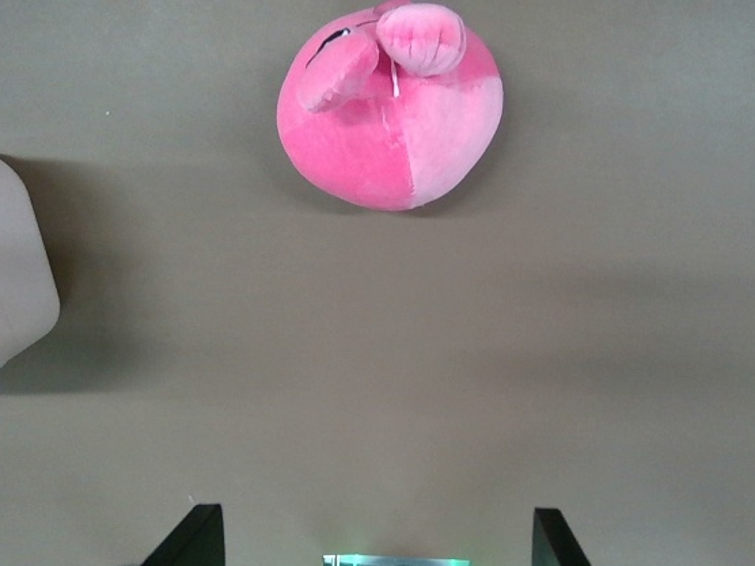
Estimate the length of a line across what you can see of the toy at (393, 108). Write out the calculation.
Actual span ~ 15.8 cm
Endpoints: (317, 31), (463, 178)
Apparent span = sqrt((463 - 317)**2 + (178 - 31)**2) = 207 px
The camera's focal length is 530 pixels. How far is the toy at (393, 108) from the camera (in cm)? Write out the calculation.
Depth = focal length * actual span / apparent span = 530 * 15.8 / 207 = 40.5 cm
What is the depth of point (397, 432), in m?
0.627
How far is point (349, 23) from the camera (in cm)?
37.4
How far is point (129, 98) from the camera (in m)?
0.494
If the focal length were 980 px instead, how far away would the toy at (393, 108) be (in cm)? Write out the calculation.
Depth = focal length * actual span / apparent span = 980 * 15.8 / 207 = 74.8 cm
